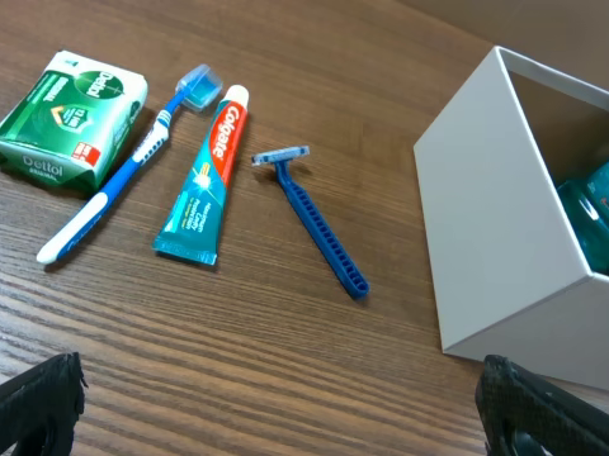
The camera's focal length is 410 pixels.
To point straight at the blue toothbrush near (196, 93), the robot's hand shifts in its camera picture up.
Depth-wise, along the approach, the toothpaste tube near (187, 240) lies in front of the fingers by 130 millimetres.
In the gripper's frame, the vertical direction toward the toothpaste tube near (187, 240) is down.
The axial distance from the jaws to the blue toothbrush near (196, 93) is 236 millimetres.
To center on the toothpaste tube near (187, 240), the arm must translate left.
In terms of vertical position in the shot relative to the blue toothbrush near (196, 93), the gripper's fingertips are further down.
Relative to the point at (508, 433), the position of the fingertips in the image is higher.
